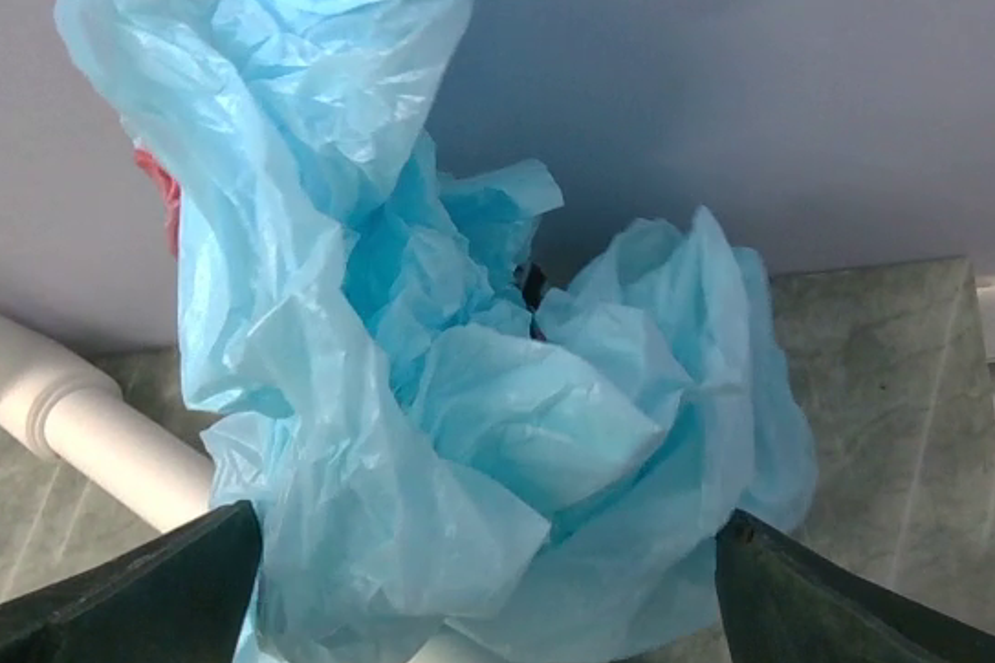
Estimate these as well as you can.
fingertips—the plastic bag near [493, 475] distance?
2.9 centimeters.
